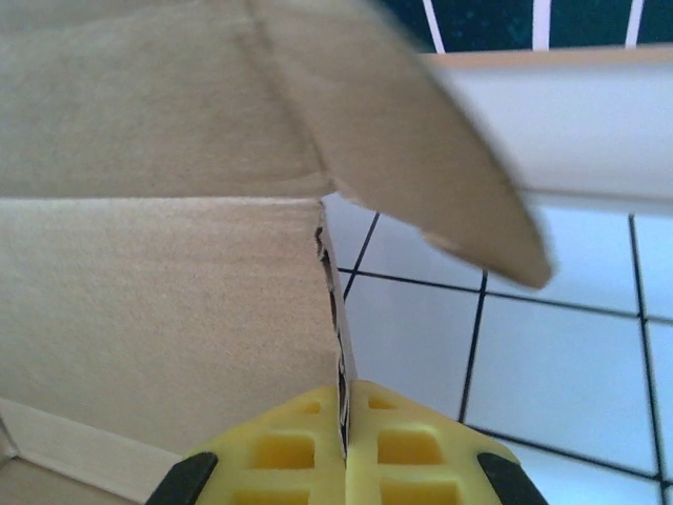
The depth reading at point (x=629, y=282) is 0.29 metres.
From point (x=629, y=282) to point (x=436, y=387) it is 0.16 metres.
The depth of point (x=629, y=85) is 0.29 metres.
